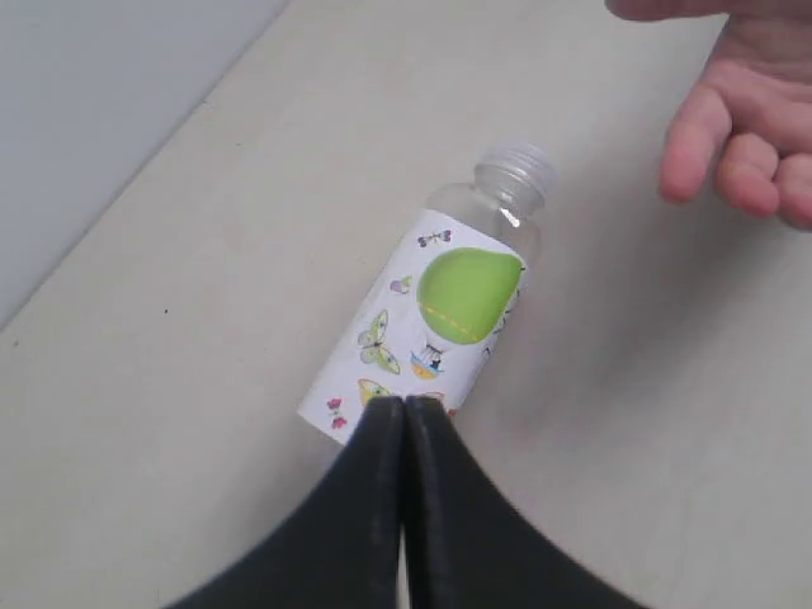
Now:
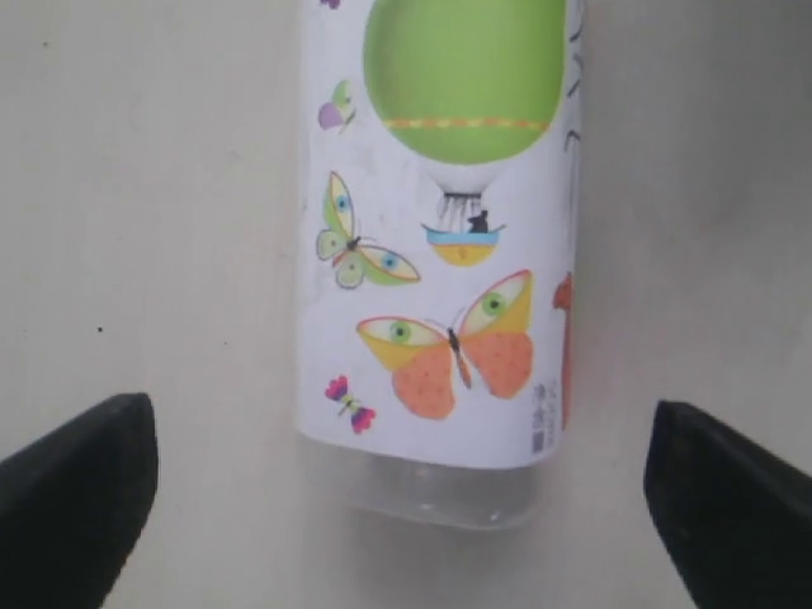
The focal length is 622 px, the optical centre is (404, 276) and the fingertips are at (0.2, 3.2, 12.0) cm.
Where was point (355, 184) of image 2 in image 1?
[392, 320]
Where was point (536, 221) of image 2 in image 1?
[457, 376]
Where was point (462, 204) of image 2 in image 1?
[432, 353]
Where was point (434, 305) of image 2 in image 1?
[399, 388]
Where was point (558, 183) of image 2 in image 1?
[472, 366]
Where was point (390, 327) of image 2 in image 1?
[374, 388]
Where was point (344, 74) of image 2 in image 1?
[412, 274]
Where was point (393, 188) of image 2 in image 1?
[408, 330]
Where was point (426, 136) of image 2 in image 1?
[432, 317]
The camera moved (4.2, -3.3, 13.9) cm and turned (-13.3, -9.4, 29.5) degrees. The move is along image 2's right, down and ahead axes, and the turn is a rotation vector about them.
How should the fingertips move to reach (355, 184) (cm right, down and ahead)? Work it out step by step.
Same point in image 1: (392, 320)
Lens distortion: small
With the camera's turn undone = (392, 320) rotated by (13.3, 9.4, -29.5) degrees = (478, 154)
Shift in x = 478 - 355 = 123 px
Pixels from centre = 478 - 404 = 74 px
Depth = (focal length · move right - pixels from centre · move ahead) / shift = (622 · 4.2 - 74 · 13.9) / 123 = (2612.4 - 1028.6) / 123 = 1583.8 / 123 = 12.9 cm
Right of the camera = (x - centre x) · depth / focal length = (355 - 404) · 12.9 / 622 = -1.0 cm
Down from the camera = (y - centre y) · depth / focal length = (184 - 276) · 12.9 / 622 = -1.9 cm
Offset = (right, down, depth) - fingertips = (-1.0, -1.9, 12.9) - (0.2, 3.2, 12.0) = (-1.2, -5.1, 0.9) cm
Between the fingers? no
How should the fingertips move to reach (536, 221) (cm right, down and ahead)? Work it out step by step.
Same point in image 1: (457, 376)
Lens distortion: small
With the camera's turn undone = (457, 376) rotated by (13.3, 9.4, -29.5) degrees = (565, 171)
Shift in y = 171 - 221 = -50 px
Pixels from centre = 171 - 276 = -105 px
Depth = (focal length · move down - pixels from centre · move ahead) / shift = (622 · (-3.3) - (-105) · 13.9) / (-50) = (-2052.6 - (-1459.5)) / (-50) = -593.1 / (-50) = 11.9 cm
Right of the camera = (x - centre x) · depth / focal length = (536 - 404) · 11.9 / 622 = 2.5 cm
Down from the camera = (y - centre y) · depth / focal length = (221 - 276) · 11.9 / 622 = -1.1 cm
Offset = (right, down, depth) - fingertips = (2.5, -1.1, 11.9) - (0.2, 3.2, 12.0) = (2.3, -4.3, -0.1) cm
Between the fingers? no
